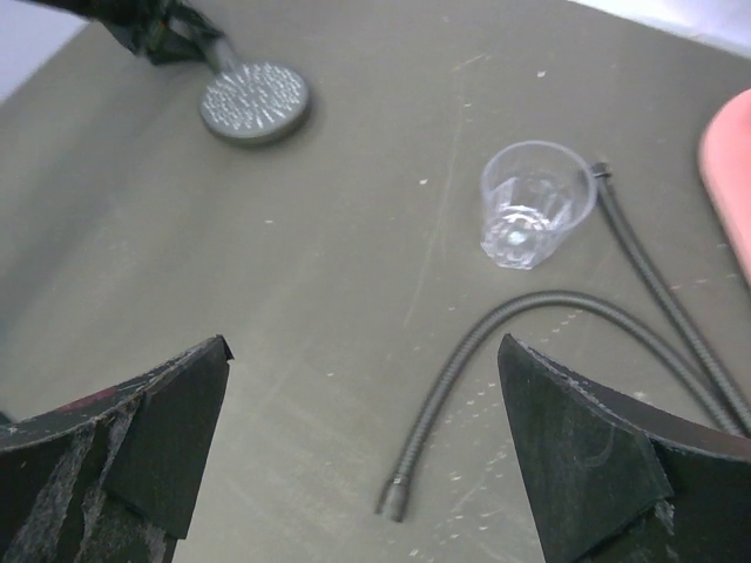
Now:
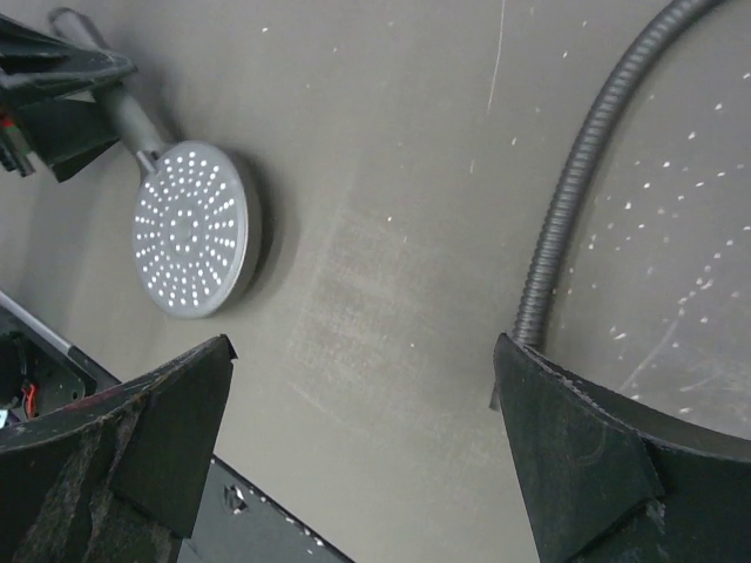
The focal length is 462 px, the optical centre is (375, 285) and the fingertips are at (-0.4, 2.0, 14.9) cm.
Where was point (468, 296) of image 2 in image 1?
[373, 436]
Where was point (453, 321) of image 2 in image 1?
[361, 452]
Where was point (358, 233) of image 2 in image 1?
[305, 379]
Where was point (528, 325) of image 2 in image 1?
[408, 462]
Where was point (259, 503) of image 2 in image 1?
out of view
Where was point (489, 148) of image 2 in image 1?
[401, 347]
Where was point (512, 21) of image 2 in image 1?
[428, 279]
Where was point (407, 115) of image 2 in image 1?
[355, 311]
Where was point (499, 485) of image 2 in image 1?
out of view
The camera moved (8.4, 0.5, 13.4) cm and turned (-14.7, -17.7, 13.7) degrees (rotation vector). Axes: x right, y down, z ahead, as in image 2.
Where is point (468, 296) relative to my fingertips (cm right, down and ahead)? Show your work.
Match in image 1: (373, 436)
Lens distortion: small
Corrected for the turn = (373, 436) rotated by (14.7, 17.7, -13.7) degrees = (539, 296)
Parallax in x = 539 - 468 = 71 px
Pixels from centre = 539 - 375 = 164 px
Depth = (focal length × move right - pixels from centre × move ahead) / parallax = (462 × 8.4 - 164 × 13.4) / 71 = (3880.8 - 2197.6) / 71 = 1683.2 / 71 = 23.7 cm
Right of the camera = (x - centre x) × depth / focal length = (468 - 375) × 23.7 / 462 = 4.8 cm
Down from the camera = (y - centre y) × depth / focal length = (296 - 285) × 23.7 / 462 = 0.6 cm
Offset = (right, down, depth) - fingertips = (4.8, 0.6, 23.7) - (-0.4, 2.0, 14.9) = (5.2, -1.4, 8.8) cm
Between the fingers? no
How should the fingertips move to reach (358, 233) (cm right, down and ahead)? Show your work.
Match in image 1: (305, 379)
Lens distortion: small
Corrected for the turn = (305, 379) rotated by (14.7, 17.7, -13.7) degrees = (458, 256)
Parallax in x = 458 - 358 = 100 px
Pixels from centre = 458 - 375 = 83 px
Depth = (focal length × move right - pixels from centre × move ahead) / parallax = (462 × 8.4 - 83 × 13.4) / 100 = (3880.8 - 1112.2) / 100 = 2768.6 / 100 = 27.7 cm
Right of the camera = (x - centre x) × depth / focal length = (358 - 375) × 27.7 / 462 = -1.0 cm
Down from the camera = (y - centre y) × depth / focal length = (233 - 285) × 27.7 / 462 = -3.1 cm
Offset = (right, down, depth) - fingertips = (-1.0, -3.1, 27.7) - (-0.4, 2.0, 14.9) = (-0.6, -5.1, 12.8) cm
Between the fingers? no
